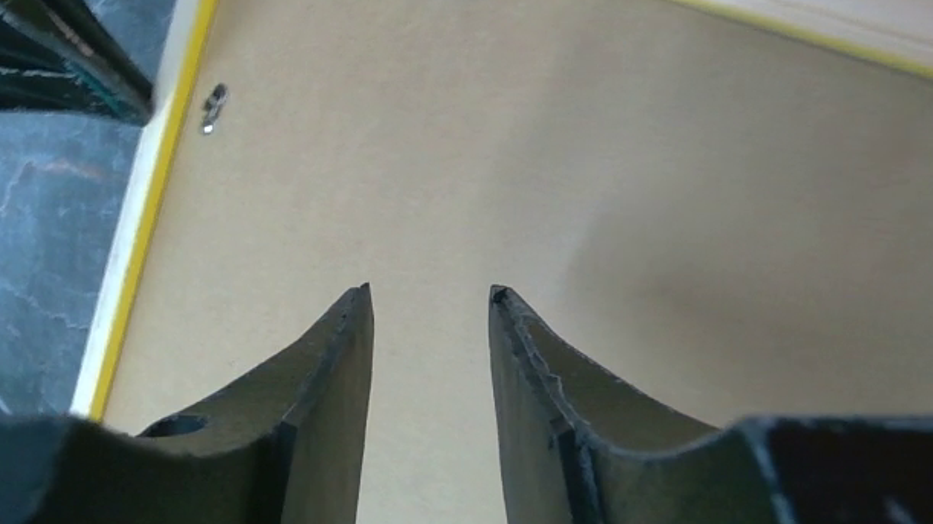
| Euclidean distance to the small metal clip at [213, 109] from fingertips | 17.2 centimetres. |
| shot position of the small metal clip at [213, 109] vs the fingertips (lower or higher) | Higher. |
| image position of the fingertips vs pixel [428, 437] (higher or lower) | Higher. |
